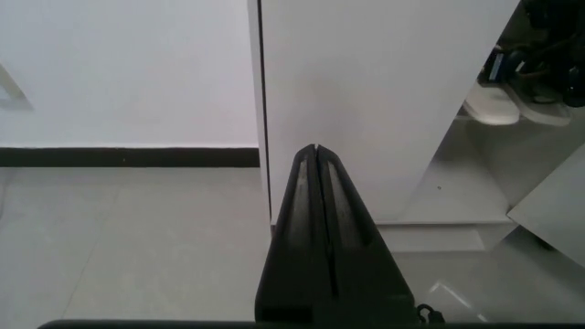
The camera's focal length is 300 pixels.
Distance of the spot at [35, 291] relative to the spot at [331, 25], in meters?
Straight line: 0.73m.

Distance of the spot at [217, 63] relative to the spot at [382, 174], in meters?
Straight line: 0.37m.

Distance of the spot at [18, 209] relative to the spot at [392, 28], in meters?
Straight line: 0.87m.

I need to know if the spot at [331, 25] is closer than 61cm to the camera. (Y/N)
Y

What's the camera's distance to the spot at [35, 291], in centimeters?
The depth is 58cm.

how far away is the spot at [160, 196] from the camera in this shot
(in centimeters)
Estimated at 72cm.

